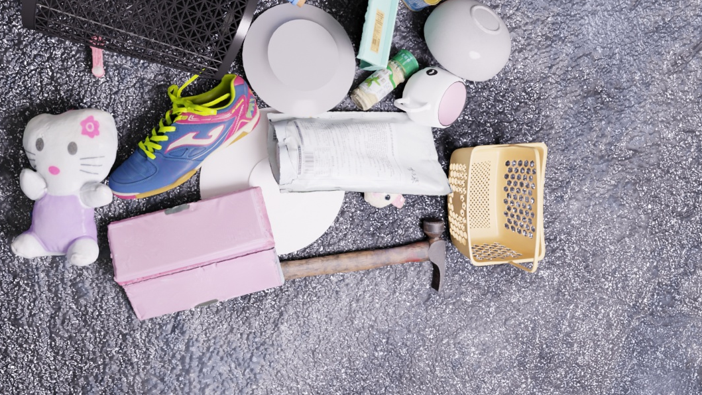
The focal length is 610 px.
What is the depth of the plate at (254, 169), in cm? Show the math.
Endpoints: (229, 145), (318, 238)
Actual size ≈ 19.5 cm
Size in pixels = √((318 - 229)² + (238 - 145)²) = 129 px
Distance from the camera = focal length · actual size / size in pixels = 610 · 19.5 / 129 = 92.2 cm
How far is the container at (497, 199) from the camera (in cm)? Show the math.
Endpoints: (497, 144), (497, 264)
Actual size ≈ 18.2 cm
Size in pixels = 264 - 144 = 120 px
Distance from the camera = focal length · actual size / size in pixels = 610 · 18.2 / 120 = 92.5 cm
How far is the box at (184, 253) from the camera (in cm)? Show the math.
Endpoints: (114, 277), (273, 236)
Actual size ≈ 23.6 cm
Size in pixels = √((273 - 114)² + (277 - 236)²) = 164 px
Distance from the camera = focal length · actual size / size in pixels = 610 · 23.6 / 164 = 87.8 cm
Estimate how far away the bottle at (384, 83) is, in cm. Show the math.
Endpoints: (355, 104), (413, 56)
Actual size ≈ 11.5 cm
Size in pixels = √((413 - 355)² + (104 - 56)²) = 75 px
Distance from the camera = focal length · actual size / size in pixels = 610 · 11.5 / 75 = 93.5 cm
